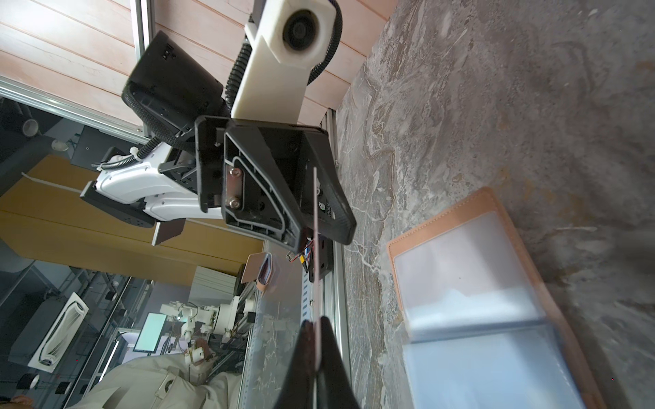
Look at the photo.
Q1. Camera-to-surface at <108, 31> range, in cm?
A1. 49.3

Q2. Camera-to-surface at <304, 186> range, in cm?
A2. 16.5

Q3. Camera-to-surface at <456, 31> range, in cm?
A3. 24.1

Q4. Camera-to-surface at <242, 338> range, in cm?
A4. 86.8

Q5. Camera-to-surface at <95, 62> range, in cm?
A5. 53.9

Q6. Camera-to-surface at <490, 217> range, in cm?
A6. 14.4

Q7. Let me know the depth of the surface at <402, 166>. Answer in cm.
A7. 26.3

